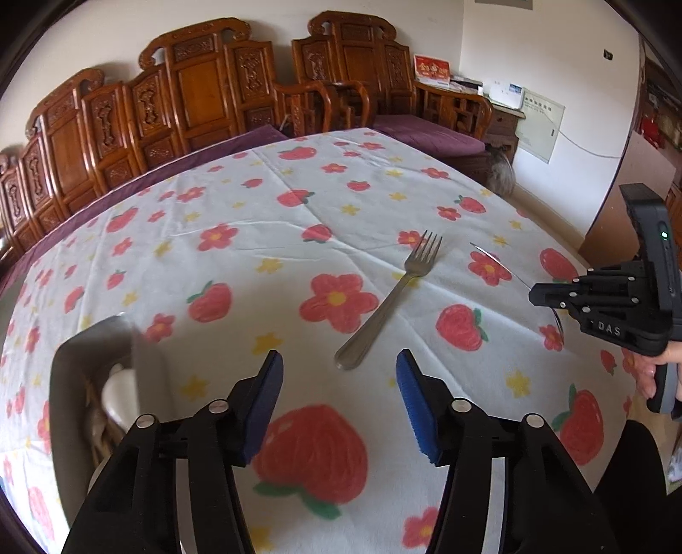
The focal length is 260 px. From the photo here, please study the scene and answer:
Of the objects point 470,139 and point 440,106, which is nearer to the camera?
point 470,139

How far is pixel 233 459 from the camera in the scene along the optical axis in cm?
6.1

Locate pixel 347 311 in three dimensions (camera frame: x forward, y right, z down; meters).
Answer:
(0.232, 0.006, 0.019)

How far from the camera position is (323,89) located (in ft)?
1.905

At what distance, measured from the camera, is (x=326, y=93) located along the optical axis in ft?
1.905

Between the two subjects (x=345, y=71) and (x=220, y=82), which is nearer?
(x=220, y=82)

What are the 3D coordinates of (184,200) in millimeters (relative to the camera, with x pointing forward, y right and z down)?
(380, -272, -157)

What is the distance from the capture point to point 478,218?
0.336 meters

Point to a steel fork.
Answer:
[390,298]

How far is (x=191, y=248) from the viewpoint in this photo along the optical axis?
0.959 feet

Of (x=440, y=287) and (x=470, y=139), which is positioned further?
(x=470, y=139)

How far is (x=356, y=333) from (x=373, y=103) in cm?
73.8

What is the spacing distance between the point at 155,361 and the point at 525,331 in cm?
34.0

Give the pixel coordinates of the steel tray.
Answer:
(64, 384)

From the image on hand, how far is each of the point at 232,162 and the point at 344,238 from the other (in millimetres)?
360

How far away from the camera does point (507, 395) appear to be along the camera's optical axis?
0.175 m

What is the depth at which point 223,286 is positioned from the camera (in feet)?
0.825

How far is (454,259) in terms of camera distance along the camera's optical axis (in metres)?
0.278

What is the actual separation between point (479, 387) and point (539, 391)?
67mm
